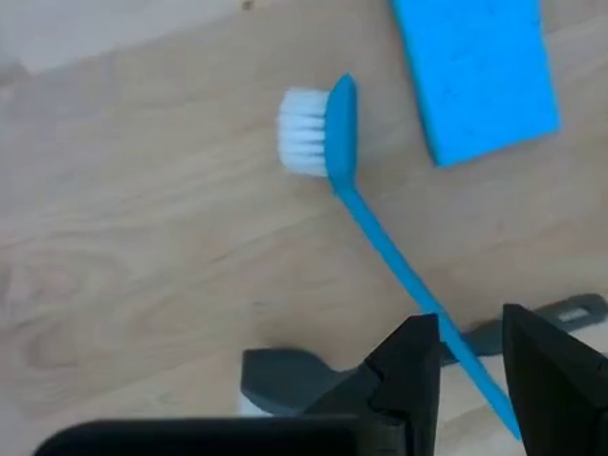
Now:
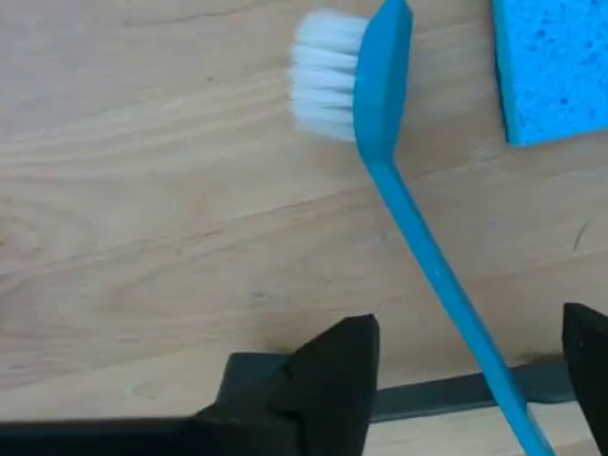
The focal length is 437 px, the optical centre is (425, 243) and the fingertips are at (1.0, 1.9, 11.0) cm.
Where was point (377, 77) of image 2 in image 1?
[339, 129]
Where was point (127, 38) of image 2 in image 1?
[144, 118]
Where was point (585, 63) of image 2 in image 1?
[481, 104]
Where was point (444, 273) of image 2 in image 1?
[404, 266]
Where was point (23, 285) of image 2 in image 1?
[61, 322]
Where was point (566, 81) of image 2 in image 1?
[470, 117]
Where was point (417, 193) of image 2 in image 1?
[376, 208]
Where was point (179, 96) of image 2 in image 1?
[187, 157]
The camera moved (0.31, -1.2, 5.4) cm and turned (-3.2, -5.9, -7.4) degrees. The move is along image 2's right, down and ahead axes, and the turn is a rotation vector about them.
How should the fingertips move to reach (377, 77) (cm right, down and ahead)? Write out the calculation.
Same point in image 1: (339, 129)
Lens distortion: small
Corrected for the turn = (339, 129) rotated by (3.2, 5.9, 7.4) degrees = (401, 97)
Parallax in x = 401 - 377 = 24 px
Pixels from centre = 401 - 425 = -24 px
Depth = (focal length * move right - pixels from centre * move ahead) / parallax = (437 * 0.31 - (-24) * 5.4) / 24 = (135.47 - (-129.6)) / 24 = 265.07 / 24 = 11.0 cm
Right of the camera = (x - centre x) * depth / focal length = (377 - 425) * 11.0 / 437 = -1.2 cm
Down from the camera = (y - centre y) * depth / focal length = (77 - 243) * 11.0 / 437 = -4.2 cm
From the fingertips = (right, down, depth) - fingertips = (-1.2, -4.2, 11.0) - (1.0, 1.9, 11.0) = (-2.2, -6.1, 0.0) cm
Between the fingers? no
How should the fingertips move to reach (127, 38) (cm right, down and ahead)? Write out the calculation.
Same point in image 1: (144, 118)
Lens distortion: small
Corrected for the turn = (144, 118) rotated by (3.2, 5.9, 7.4) degrees = (218, 68)
Parallax in x = 218 - 127 = 91 px
Pixels from centre = 218 - 425 = -207 px
Depth = (focal length * move right - pixels from centre * move ahead) / parallax = (437 * 0.31 - (-207) * 5.4) / 91 = (135.47 - (-1117.8)) / 91 = 1253.27 / 91 = 13.8 cm
Right of the camera ≈ -9.6 cm
Down from the camera ≈ -6.6 cm
From the fingertips = (right, down, depth) - fingertips = (-9.6, -6.6, 13.8) - (1.0, 1.9, 11.0) = (-10.6, -8.5, 2.8) cm
Between the fingers? no
